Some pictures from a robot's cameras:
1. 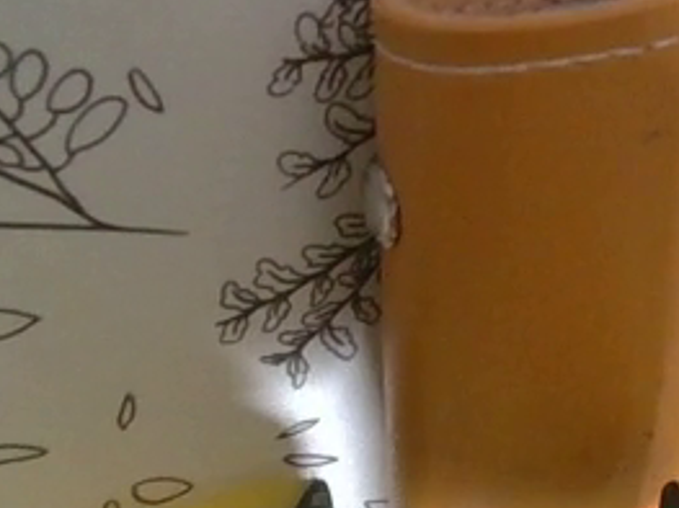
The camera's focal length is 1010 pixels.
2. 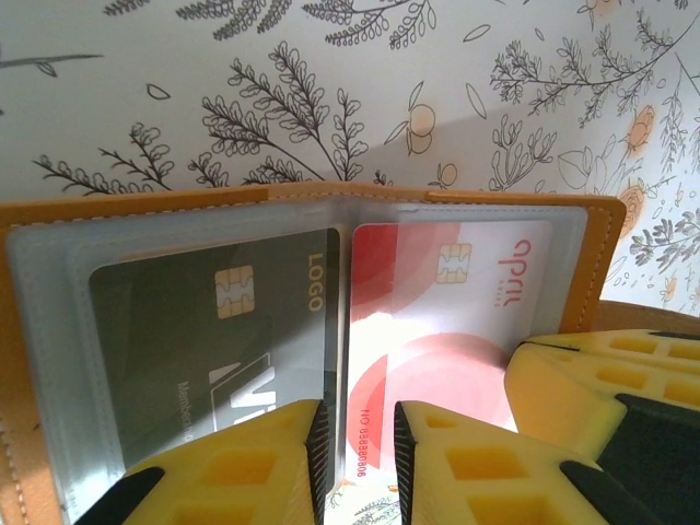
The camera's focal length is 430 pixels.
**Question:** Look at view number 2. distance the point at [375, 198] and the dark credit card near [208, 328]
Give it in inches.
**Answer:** 1.9 inches.

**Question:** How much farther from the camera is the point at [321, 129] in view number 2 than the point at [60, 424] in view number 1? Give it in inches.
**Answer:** 0.8 inches.

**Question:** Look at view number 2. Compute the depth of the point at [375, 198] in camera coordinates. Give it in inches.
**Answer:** 4.1 inches.

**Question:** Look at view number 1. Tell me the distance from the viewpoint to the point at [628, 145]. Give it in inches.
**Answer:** 2.8 inches.

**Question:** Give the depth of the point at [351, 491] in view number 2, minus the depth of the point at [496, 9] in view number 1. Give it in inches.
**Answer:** 3.1 inches.

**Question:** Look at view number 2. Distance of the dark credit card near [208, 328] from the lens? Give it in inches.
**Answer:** 3.5 inches.

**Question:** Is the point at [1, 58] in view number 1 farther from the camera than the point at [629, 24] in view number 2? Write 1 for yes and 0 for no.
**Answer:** 0

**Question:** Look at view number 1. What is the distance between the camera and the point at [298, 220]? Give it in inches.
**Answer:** 3.3 inches.

